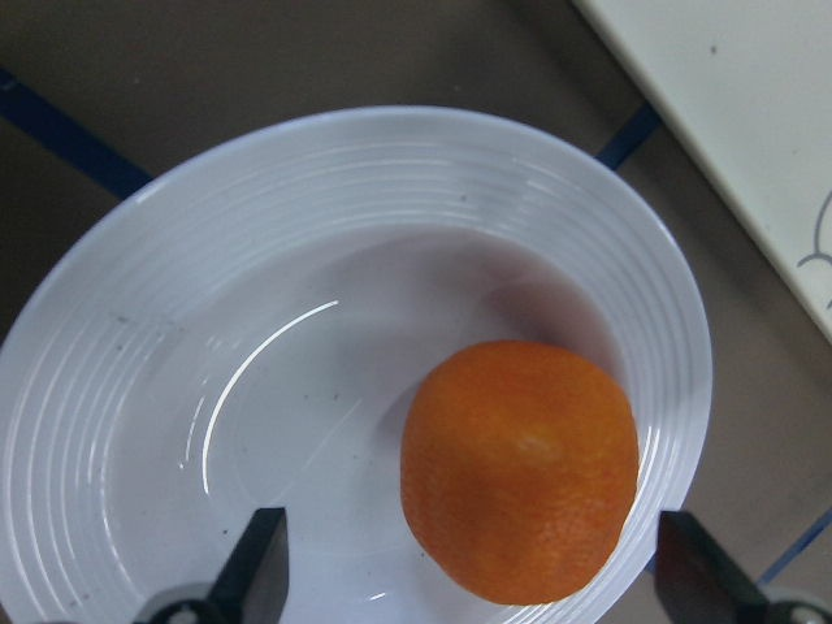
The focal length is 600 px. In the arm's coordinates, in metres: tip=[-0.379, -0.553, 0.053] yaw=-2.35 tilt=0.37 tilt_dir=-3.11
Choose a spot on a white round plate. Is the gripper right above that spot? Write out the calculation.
White round plate: pixel (217, 360)
Going straight down, the gripper lands at: (459, 516)
Gap right in the picture ≈ -0.060 m
Gap up in the picture ≈ 0.039 m
Picture right, in the arm's axes = (cos(yaw), sin(yaw)) = (cos(-2.35), sin(-2.35)) = (-0.703, -0.711)
Picture up, in the arm's axes = (-sin(yaw), cos(yaw)) = (0.711, -0.703)
Move = gap right * picture right + gap up * picture up = -0.060 * (-0.703, -0.711) + 0.039 * (0.711, -0.703) = (0.070, 0.015) m
Target = tip + move = (-0.379, -0.553) + (0.070, 0.015) = (-0.309, -0.538) m
Distance to move = sqrt(0.070^2 + 0.015^2) = 0.072 m
Lined up (within 0.02 m)? 0.072 >= 0.02, so no
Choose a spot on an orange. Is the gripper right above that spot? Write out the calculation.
Orange: pixel (521, 442)
Going straight down, the gripper lands at: (459, 516)
Gap right in the picture ≈ 0.018 m
Gap up in the picture ≈ 0.020 m
Picture right, in the arm's axes = (cos(yaw), sin(yaw)) = (cos(-2.35), sin(-2.35)) = (-0.703, -0.711)
Picture up, in the arm's axes = (-sin(yaw), cos(yaw)) = (0.711, -0.703)
Move = gap right * picture right + gap up * picture up = 0.018 * (-0.703, -0.711) + 0.020 * (0.711, -0.703) = (0.002, -0.027) m
Target = tip + move = (-0.379, -0.553) + (0.002, -0.027) = (-0.377, -0.580) m
Distance to move = sqrt(0.002^2 + (-0.027)^2) = 0.027 m
Lined up (within 0.02 m)? 0.027 >= 0.02, so no
